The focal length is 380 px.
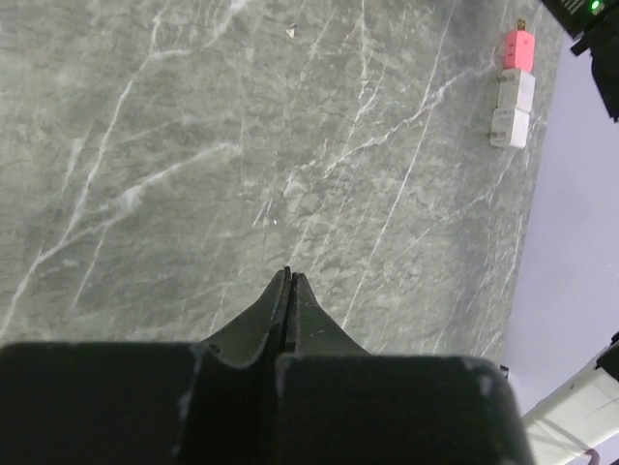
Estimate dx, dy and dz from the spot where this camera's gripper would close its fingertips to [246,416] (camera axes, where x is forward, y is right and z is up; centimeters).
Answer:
(-9.4, -0.3, -0.9)

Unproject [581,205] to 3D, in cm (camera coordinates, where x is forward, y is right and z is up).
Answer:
(67.4, 49.3, 5.2)

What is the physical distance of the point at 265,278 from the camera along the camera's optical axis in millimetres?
337

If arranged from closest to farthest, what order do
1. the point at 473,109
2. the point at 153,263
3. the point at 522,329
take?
1. the point at 153,263
2. the point at 473,109
3. the point at 522,329

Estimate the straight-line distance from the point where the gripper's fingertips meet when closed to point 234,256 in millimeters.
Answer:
172

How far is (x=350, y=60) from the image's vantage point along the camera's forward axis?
0.361 meters

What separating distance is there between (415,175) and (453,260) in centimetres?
16.4

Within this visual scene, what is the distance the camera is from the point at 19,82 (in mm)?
207

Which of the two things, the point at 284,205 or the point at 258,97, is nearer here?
the point at 258,97

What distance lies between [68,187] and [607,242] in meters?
0.783

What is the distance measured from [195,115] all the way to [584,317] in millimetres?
733

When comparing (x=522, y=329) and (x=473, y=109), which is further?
(x=522, y=329)

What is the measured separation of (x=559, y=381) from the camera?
2.291 feet

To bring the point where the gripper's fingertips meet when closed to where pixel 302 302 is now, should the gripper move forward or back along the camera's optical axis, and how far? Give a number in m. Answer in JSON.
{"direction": "back", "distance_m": 0.042}

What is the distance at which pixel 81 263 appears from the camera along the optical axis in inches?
9.48

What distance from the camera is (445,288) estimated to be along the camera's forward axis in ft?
1.795

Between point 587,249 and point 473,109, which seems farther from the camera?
point 587,249

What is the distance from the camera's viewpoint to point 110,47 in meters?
0.232

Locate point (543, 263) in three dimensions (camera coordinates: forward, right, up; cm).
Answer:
(71.4, 44.7, -5.5)

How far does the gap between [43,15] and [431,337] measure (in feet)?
1.775

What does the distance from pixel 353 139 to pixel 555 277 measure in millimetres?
553

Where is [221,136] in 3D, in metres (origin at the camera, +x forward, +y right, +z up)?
(0.289, -0.066, 0.075)

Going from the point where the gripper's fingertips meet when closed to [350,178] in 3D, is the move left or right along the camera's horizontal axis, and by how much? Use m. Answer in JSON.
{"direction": "right", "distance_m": 0.049}

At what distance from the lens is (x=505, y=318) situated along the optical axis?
2.361 ft

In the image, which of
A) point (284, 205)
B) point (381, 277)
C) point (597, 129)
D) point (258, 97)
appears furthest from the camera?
point (597, 129)

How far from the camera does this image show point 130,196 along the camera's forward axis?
0.830 ft

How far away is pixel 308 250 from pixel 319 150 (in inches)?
3.72
